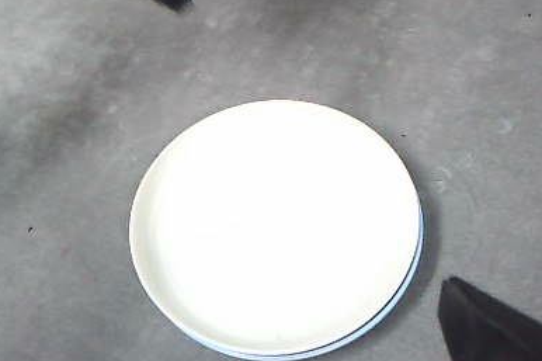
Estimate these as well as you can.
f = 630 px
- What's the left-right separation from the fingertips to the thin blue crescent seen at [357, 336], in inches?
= right 3.6
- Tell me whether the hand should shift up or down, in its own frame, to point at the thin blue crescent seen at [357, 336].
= down
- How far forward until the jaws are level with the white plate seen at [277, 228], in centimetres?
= 31.0
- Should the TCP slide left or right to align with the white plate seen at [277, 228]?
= right
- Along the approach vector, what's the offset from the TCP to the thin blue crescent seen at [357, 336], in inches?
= 8.5
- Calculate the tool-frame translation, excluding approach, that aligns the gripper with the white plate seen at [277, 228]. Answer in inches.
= right 2.1; down 6.0
